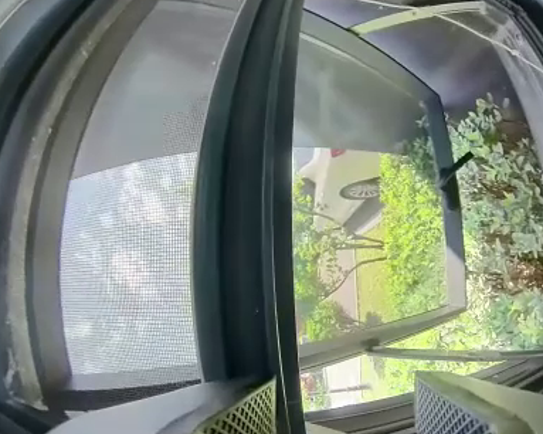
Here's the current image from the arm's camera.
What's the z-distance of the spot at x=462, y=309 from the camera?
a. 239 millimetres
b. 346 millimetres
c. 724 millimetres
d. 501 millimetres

b

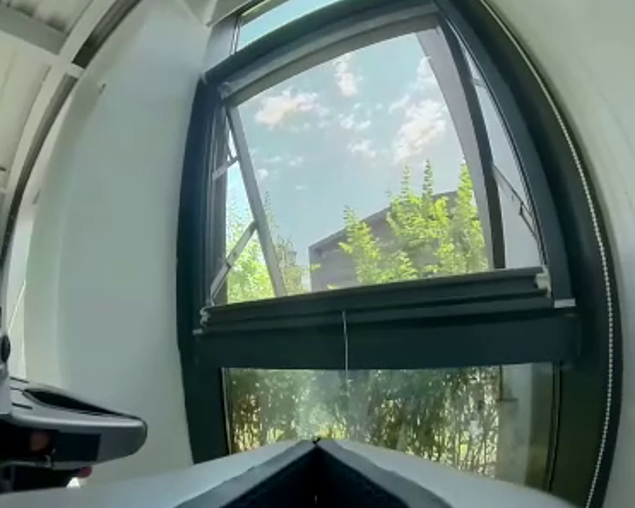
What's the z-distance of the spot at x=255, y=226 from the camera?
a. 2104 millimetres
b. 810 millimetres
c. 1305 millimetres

b

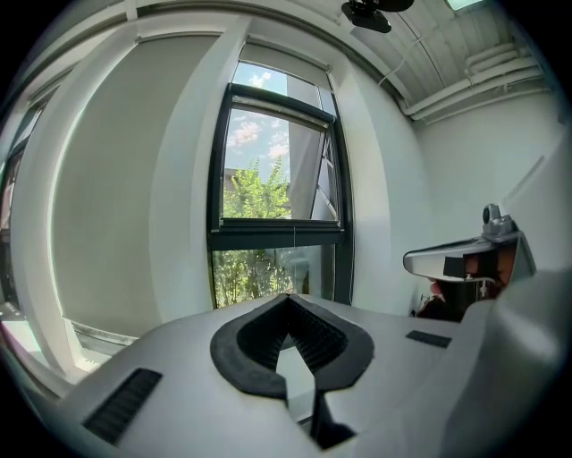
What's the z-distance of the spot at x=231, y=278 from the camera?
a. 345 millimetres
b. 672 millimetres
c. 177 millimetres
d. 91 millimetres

b

